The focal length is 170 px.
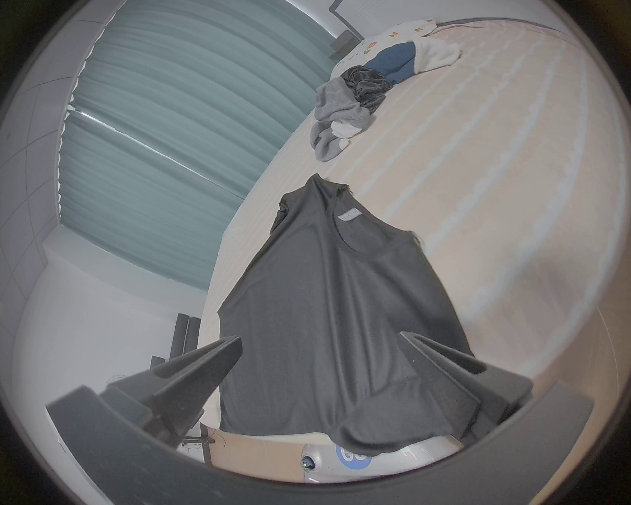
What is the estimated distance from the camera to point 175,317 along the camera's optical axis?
1.785m

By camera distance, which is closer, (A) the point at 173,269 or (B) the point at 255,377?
(B) the point at 255,377

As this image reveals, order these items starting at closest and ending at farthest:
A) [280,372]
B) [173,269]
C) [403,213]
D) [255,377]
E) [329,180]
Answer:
[403,213]
[280,372]
[255,377]
[329,180]
[173,269]

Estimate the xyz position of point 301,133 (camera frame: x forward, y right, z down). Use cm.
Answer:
(85.8, -7.9, -68.3)

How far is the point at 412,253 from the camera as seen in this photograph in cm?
16.9

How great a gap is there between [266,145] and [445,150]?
1566 mm

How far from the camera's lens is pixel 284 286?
329 mm

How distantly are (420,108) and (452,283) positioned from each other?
32.6 cm

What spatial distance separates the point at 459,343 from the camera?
10.4 centimetres

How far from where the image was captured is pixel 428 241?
163mm

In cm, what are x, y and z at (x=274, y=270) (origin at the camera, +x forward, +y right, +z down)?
(38.5, -9.4, 4.0)

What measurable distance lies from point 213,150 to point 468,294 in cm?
182.1

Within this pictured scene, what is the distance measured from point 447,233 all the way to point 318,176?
0.930ft

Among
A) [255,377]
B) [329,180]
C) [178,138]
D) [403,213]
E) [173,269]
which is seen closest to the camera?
[403,213]

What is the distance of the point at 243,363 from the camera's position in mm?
338

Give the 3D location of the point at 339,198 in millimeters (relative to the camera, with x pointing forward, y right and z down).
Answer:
(298, 45, -98)

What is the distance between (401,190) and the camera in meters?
0.212

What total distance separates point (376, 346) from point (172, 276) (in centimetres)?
282.5

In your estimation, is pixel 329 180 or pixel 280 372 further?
pixel 329 180

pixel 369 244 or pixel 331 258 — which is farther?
pixel 331 258

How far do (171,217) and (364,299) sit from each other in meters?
2.184

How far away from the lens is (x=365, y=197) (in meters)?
0.262

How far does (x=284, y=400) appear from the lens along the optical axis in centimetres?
21.1
